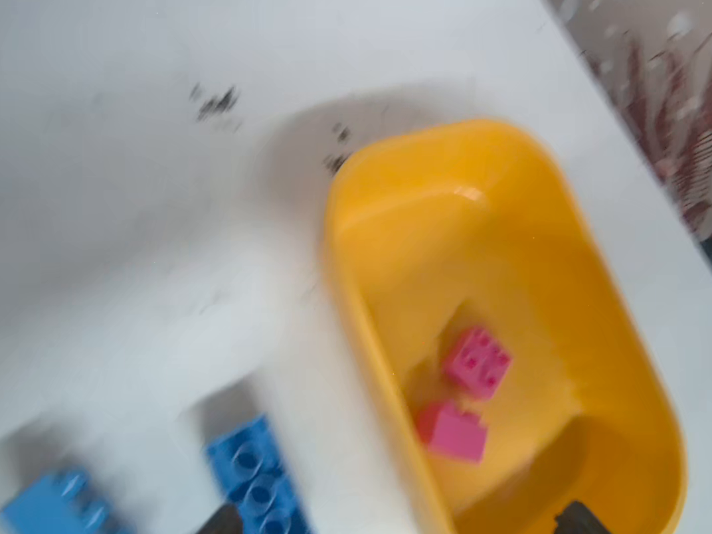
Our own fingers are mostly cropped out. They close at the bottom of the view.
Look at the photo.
Seen from the wrist camera, the pink lego at pixel column 474, row 365 is offset from the fingertips by 0.047 metres right.
From where the picture was taken, the pink lego at pixel column 474, row 365 is about 0.267 metres away.
